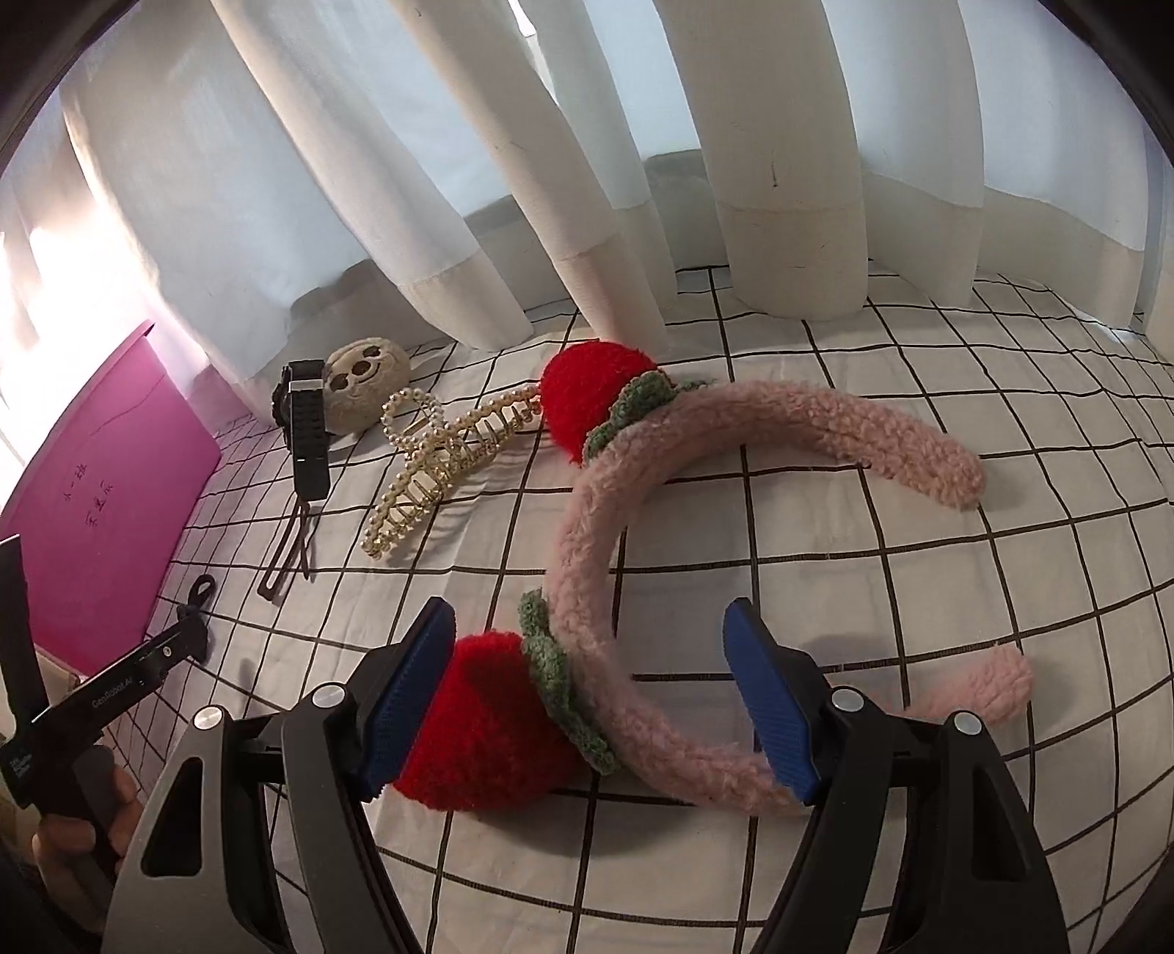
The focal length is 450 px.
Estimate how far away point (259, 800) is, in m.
0.053
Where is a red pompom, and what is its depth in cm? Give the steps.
Position in the image: (585, 379)
Endpoints: (549, 431), (618, 345)
Size in pixels = sqrt((618 - 549)**2 + (431 - 345)**2) = 110 px
Actual size ~ 4.7 cm
Distance from the camera = focal length * actual size / size in pixels = 450 * 4.7 / 110 = 19.2 cm
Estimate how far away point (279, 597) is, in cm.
20.8
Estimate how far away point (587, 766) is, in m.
0.119
